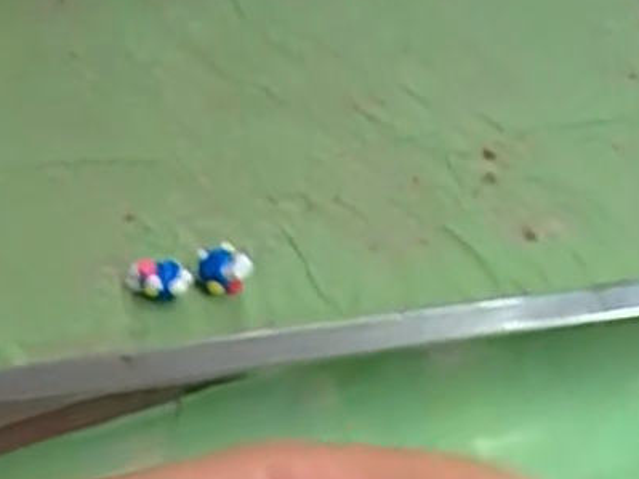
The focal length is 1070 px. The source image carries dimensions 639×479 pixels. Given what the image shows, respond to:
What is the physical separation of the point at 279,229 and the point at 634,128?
0.140m

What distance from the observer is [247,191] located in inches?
16.02

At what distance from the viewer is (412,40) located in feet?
1.507

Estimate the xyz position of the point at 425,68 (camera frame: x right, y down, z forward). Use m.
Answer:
(0.044, -0.071, 0.447)

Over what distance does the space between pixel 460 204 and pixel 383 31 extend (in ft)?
0.333

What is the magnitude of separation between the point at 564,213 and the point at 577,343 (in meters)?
0.074

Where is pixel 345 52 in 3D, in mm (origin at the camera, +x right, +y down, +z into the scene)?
(11, -78, 447)

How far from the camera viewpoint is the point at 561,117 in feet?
1.363

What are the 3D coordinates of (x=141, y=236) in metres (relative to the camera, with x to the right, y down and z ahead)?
(-0.066, -0.001, 0.396)

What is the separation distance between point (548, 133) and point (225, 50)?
139 millimetres

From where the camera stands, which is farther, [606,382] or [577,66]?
[577,66]

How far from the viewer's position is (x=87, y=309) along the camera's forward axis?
0.375 meters

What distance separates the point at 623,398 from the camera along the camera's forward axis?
33.5cm

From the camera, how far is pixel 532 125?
41.3cm

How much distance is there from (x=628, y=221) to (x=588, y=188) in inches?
0.77

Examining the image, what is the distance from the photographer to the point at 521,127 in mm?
412

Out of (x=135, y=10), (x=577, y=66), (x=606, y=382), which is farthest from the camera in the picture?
(x=135, y=10)

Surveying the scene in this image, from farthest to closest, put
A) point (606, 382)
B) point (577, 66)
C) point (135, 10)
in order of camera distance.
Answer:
1. point (135, 10)
2. point (577, 66)
3. point (606, 382)

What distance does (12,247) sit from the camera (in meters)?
0.405

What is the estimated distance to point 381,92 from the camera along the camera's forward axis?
0.431 m

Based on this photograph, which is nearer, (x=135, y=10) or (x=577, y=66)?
(x=577, y=66)

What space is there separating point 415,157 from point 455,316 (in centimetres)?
11.1
